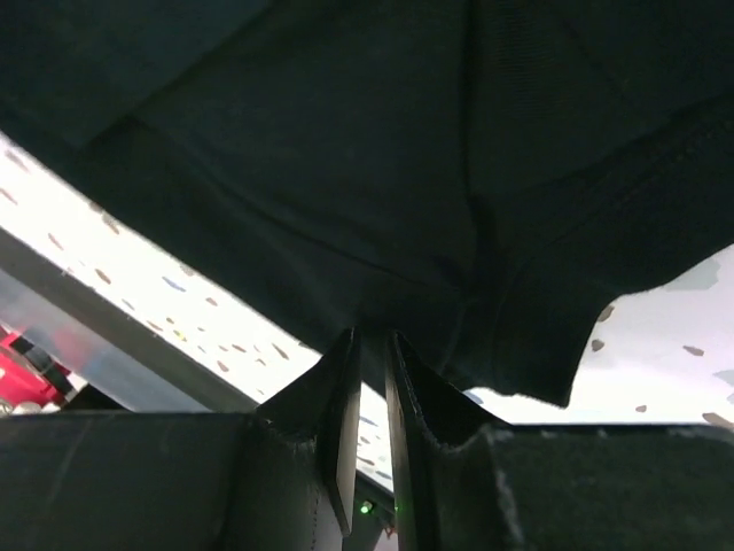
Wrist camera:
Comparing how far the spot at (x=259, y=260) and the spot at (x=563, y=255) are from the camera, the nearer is the spot at (x=563, y=255).
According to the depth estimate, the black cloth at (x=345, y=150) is 11.4 centimetres from the camera.
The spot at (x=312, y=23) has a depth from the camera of 9.3 centimetres.
